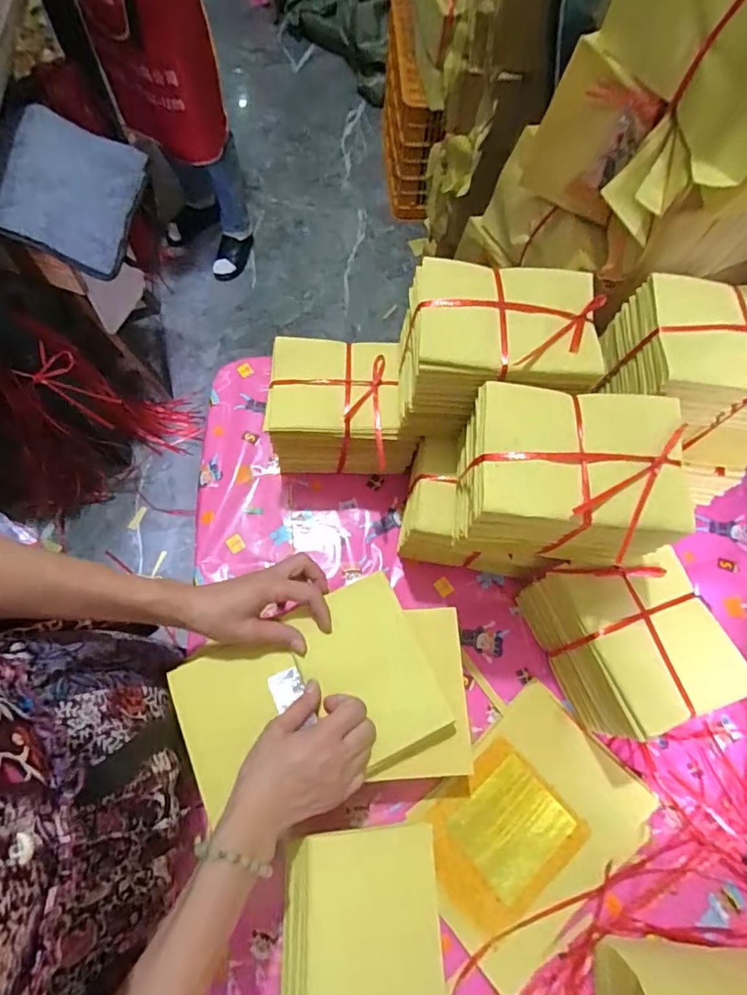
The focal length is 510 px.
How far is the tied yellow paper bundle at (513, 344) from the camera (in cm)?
50.1
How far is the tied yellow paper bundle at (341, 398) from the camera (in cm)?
62.2
